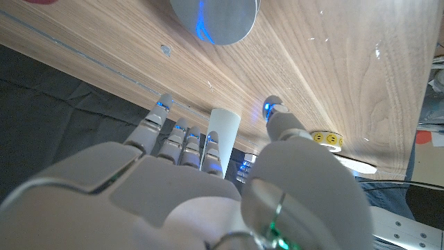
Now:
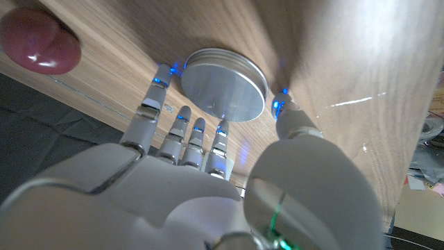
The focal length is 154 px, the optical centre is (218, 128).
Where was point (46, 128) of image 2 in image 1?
[61, 102]
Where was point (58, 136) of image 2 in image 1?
[72, 110]
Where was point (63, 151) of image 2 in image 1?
[79, 123]
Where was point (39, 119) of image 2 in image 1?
[52, 94]
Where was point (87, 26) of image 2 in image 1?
out of view
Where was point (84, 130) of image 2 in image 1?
[95, 104]
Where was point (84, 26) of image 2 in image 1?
out of view
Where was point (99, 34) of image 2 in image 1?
out of view
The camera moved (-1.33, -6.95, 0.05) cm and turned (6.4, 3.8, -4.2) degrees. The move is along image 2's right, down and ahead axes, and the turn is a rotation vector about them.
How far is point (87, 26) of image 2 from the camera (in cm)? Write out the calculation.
Match in image 1: out of view, so can't triangulate
Depth by eye ~ 12.5 cm
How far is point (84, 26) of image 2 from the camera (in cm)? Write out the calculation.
Match in image 1: out of view, so can't triangulate
Depth by eye ~ 12.6 cm
